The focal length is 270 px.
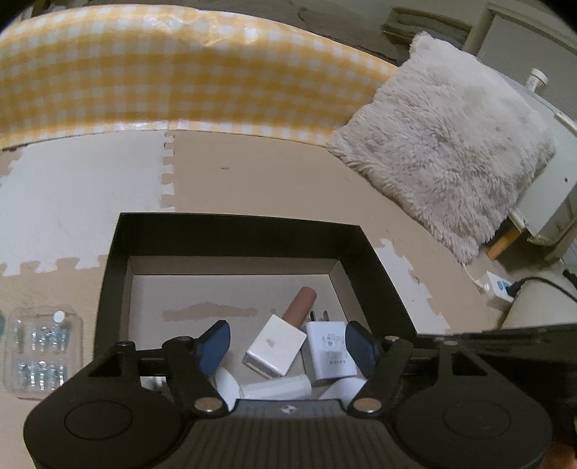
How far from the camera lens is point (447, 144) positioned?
353 mm

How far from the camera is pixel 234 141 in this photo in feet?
1.38

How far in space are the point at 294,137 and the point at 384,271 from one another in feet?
1.28

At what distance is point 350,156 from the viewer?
18.79 inches

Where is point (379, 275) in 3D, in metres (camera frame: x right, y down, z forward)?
(0.073, 0.010, 0.205)

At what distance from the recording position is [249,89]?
37.7cm

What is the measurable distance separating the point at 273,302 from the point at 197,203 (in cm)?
15.0

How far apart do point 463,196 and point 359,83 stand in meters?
0.28

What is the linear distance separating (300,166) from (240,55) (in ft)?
0.70

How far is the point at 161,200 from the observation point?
0.28 m

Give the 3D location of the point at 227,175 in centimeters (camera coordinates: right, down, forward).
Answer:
(-8.1, -11.8, 34.4)

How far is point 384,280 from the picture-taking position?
7.85 inches

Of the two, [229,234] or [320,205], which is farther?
[320,205]

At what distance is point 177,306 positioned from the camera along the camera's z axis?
0.20 meters

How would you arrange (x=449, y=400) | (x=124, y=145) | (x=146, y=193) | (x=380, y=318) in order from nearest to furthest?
(x=449, y=400) < (x=380, y=318) < (x=146, y=193) < (x=124, y=145)

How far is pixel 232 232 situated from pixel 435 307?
263mm

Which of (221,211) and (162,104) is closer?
(221,211)

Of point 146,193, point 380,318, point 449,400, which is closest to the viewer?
point 449,400

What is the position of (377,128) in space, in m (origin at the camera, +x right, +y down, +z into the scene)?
(0.160, -0.240, 0.418)

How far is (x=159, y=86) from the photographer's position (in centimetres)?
31.7

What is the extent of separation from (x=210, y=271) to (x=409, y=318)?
16.4cm

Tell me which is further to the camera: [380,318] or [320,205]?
[320,205]

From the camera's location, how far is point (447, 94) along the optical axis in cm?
33.0
